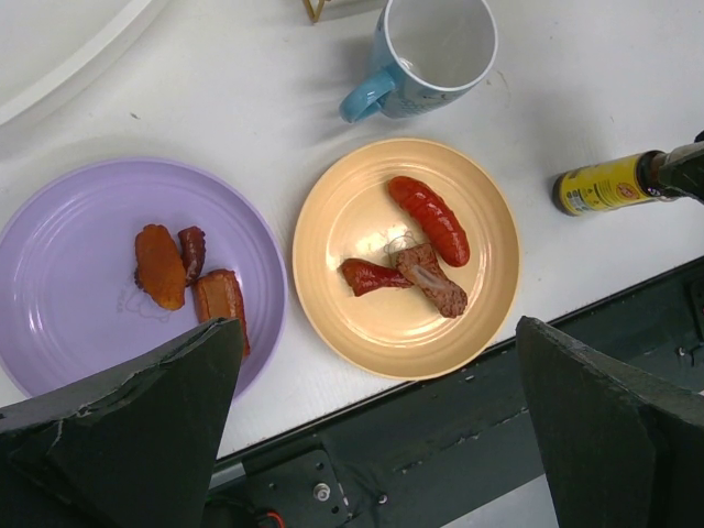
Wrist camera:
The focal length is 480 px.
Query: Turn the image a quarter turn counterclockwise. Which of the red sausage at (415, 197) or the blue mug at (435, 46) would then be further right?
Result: The red sausage.
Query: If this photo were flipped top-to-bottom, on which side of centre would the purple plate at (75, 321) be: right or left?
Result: Left.
